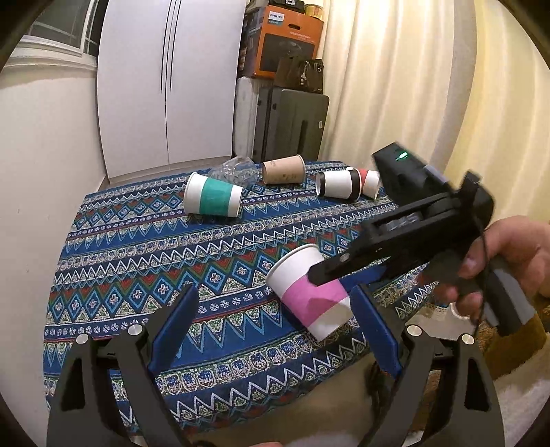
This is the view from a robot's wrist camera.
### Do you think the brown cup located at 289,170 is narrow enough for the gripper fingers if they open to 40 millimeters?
No.

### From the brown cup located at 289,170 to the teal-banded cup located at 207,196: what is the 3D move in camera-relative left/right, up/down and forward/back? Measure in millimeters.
left 140, down 79 and back 132

